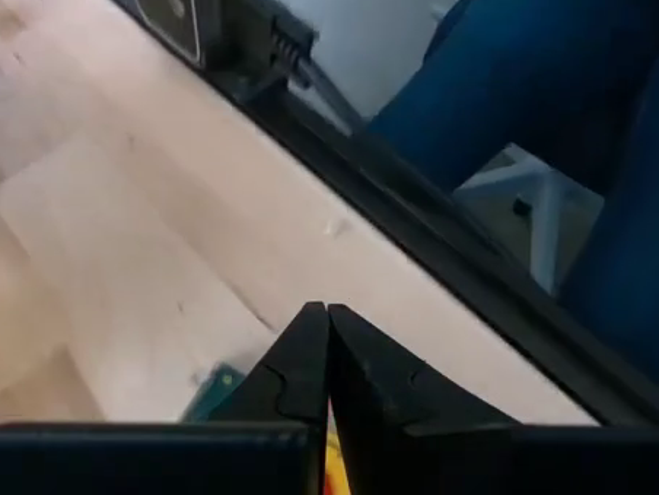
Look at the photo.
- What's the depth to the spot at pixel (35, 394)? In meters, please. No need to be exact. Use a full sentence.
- The spot at pixel (35, 394) lies at roughly 0.13 m from the camera.
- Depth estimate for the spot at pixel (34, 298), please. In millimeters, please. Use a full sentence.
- Measured from the camera, the spot at pixel (34, 298) is 148 mm away.
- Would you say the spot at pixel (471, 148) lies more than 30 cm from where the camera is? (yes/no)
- yes
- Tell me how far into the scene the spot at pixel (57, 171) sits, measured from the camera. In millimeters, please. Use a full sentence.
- From where the picture was taken, the spot at pixel (57, 171) is about 170 mm away.
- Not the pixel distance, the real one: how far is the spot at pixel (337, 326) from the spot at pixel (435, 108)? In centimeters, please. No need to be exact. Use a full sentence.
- The real-world distance between the spot at pixel (337, 326) and the spot at pixel (435, 108) is approximately 48 cm.
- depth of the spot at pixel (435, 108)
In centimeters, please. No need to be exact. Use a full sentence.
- In camera coordinates, the spot at pixel (435, 108) has a depth of 53 cm.
